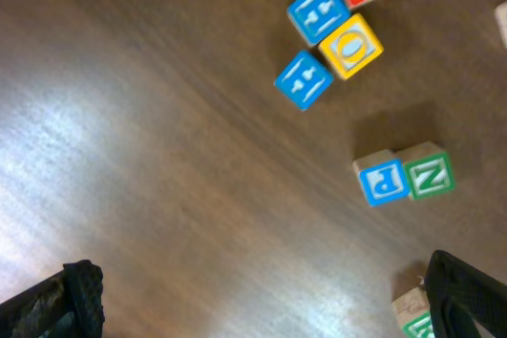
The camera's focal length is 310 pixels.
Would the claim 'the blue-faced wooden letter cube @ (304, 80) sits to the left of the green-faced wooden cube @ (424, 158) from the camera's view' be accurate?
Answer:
Yes
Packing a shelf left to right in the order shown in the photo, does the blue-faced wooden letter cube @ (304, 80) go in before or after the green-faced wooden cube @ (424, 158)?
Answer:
Before
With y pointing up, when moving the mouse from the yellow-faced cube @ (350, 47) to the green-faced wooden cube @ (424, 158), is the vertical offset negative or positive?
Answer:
Negative
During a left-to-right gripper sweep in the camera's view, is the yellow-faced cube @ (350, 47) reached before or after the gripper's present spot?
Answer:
After
